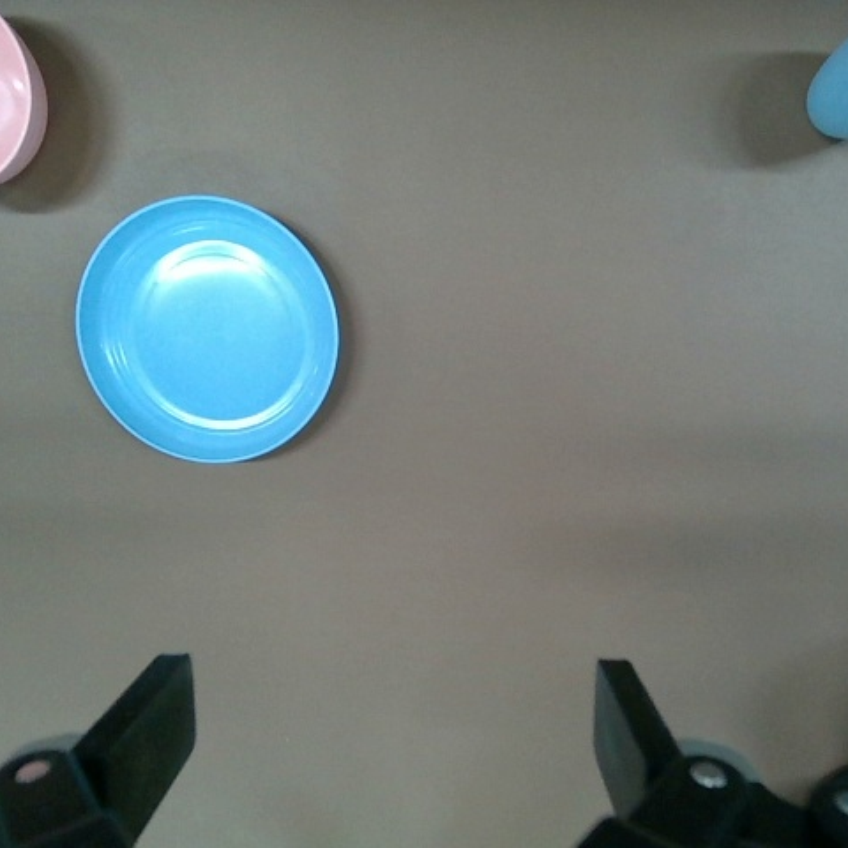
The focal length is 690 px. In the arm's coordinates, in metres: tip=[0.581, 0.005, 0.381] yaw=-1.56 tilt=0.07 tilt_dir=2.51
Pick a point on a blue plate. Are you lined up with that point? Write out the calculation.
Blue plate: pixel (207, 331)
Spot straight below the gripper: (446, 422)
Gap right in the picture ~ -0.182 m
Gap up in the picture ~ 0.073 m
Picture right, in the arm's axes = (cos(yaw), sin(yaw)) = (cos(-1.56), sin(-1.56)) = (0.011, -1.000)
Picture up, in the arm's axes = (-sin(yaw), cos(yaw)) = (1.000, 0.011)
Move = gap right * picture right + gap up * picture up = -0.182 * (0.011, -1.000) + 0.073 * (1.000, 0.011) = (0.071, 0.183) m
Goal = tip + move = (0.581, 0.005) + (0.071, 0.183) = (0.652, 0.188) m
Distance to move = sqrt(0.071**2 + 0.183**2) = 0.196 m
Lined up (within 0.02 m)? 0.196 >= 0.02, so no
